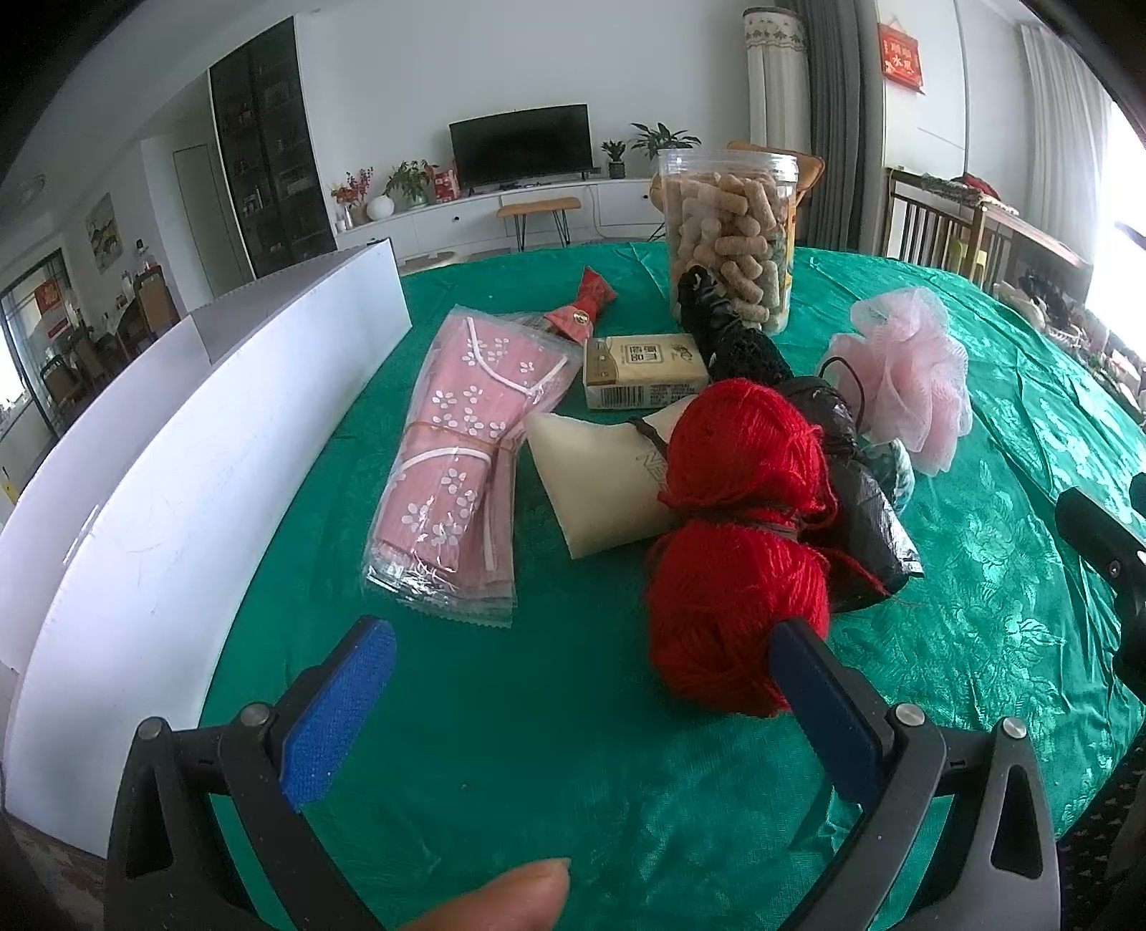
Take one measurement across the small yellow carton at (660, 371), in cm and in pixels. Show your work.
Physical span ≈ 7.7 cm
Endpoints: (582, 375), (706, 369)
Apparent span = √((706 - 582)² + (375 - 369)²) = 124 px
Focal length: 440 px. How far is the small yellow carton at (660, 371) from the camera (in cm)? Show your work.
Distance = focal length × physical span / apparent span = 440 × 7.7 / 124 = 27.3 cm
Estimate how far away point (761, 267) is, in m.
0.292
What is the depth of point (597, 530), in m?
0.176
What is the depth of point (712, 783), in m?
0.122
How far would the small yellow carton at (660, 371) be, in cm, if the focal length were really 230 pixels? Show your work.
Distance = focal length × physical span / apparent span = 230 × 7.7 / 124 = 14.3 cm
